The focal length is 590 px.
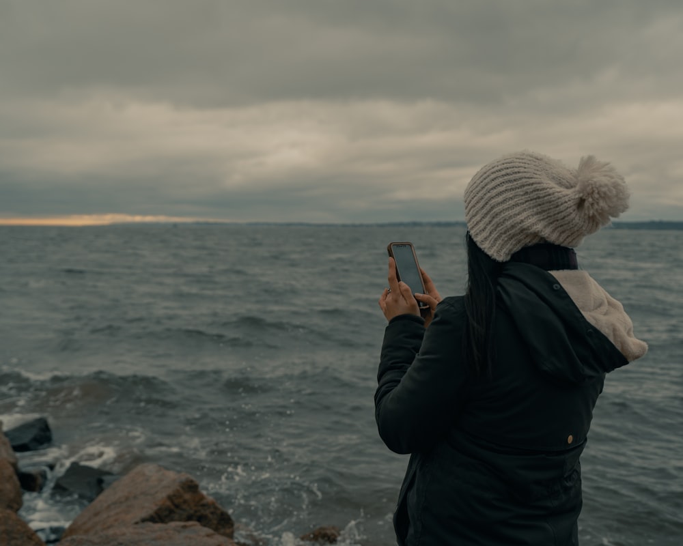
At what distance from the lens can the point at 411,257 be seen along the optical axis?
89.0 inches

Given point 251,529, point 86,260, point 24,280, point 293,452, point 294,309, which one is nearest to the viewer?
point 251,529

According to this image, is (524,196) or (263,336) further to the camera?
(263,336)

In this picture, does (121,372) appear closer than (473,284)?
No

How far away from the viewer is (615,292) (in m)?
25.2

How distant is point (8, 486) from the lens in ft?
20.8

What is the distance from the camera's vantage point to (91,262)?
4531cm

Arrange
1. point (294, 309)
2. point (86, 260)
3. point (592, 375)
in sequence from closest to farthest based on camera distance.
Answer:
1. point (592, 375)
2. point (294, 309)
3. point (86, 260)

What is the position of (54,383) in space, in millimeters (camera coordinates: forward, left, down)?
(11805, 5762, 2218)

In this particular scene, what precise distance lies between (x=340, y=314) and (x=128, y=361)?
25.8ft

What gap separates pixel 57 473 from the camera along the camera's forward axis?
25.3 ft

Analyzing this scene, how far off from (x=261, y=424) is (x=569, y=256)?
842cm

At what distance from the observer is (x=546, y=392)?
1617 mm

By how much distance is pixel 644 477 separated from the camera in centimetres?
749

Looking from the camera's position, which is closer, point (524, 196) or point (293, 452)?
point (524, 196)

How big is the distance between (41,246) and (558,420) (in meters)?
81.9

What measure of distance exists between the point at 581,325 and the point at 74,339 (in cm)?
1657

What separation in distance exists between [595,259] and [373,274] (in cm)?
2245

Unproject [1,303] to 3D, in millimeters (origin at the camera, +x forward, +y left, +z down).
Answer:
(22688, 13159, 1175)

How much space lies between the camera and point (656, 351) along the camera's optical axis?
13852 millimetres

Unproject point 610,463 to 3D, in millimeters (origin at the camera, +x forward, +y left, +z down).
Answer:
(7961, -3654, 2580)

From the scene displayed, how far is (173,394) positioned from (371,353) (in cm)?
511

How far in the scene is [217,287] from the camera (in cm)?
2877
